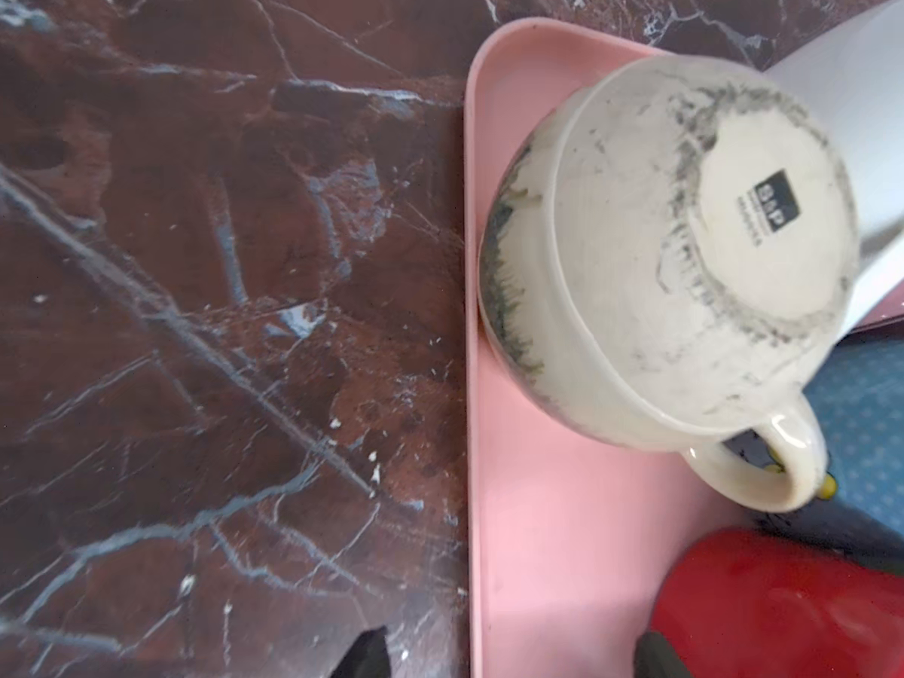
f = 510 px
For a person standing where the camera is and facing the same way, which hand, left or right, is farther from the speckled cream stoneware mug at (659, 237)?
Left
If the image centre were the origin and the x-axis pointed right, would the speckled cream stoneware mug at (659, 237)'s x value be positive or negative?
Positive
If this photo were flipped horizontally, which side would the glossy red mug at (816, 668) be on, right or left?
Left
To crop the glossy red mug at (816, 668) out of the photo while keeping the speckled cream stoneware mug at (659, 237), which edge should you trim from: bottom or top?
Bottom
